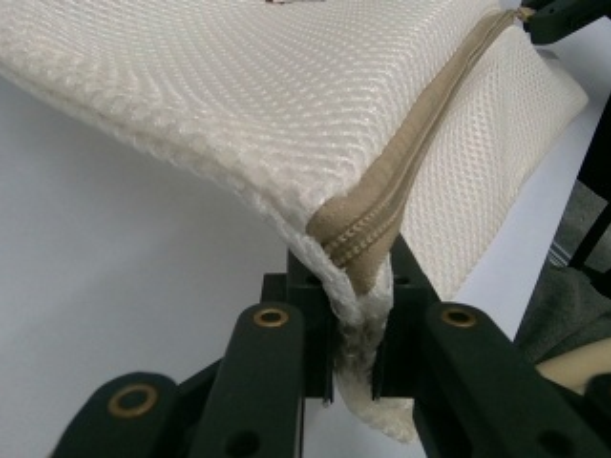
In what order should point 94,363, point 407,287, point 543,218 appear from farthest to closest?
point 543,218, point 94,363, point 407,287

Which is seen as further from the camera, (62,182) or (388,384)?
(62,182)

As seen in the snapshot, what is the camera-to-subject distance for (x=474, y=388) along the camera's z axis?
55 mm

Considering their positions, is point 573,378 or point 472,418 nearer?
point 472,418

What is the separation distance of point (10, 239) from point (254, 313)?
0.280ft

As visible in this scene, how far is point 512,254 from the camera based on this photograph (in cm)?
18.8

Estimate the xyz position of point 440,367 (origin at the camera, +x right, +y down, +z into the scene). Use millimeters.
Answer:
(21, 21, 64)

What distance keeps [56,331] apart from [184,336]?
33mm

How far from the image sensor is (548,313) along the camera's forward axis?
0.257 m

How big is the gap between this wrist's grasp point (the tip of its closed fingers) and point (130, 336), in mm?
60

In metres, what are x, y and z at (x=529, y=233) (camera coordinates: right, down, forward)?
(0.107, 0.002, 0.198)

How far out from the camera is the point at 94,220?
0.125 meters

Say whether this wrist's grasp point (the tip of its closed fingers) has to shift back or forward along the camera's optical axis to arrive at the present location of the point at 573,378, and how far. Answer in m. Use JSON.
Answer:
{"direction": "forward", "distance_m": 0.116}

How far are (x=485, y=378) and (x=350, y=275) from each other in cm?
3.0

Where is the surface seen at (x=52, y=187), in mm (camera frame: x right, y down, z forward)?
(-78, -13, 126)

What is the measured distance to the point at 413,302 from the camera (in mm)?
76

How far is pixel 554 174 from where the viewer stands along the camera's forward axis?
22.8cm

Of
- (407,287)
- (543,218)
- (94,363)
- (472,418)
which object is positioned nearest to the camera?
(472,418)

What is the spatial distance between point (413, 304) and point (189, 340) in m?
0.072

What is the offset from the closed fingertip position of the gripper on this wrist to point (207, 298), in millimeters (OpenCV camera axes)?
(-38, 14, 14)

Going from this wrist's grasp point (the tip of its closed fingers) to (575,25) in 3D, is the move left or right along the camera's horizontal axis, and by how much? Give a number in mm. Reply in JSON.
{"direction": "right", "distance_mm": 153}

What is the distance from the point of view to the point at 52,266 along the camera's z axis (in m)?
0.114

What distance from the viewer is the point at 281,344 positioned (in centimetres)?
6.5

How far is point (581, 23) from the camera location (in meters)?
0.246

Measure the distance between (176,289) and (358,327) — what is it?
66 mm
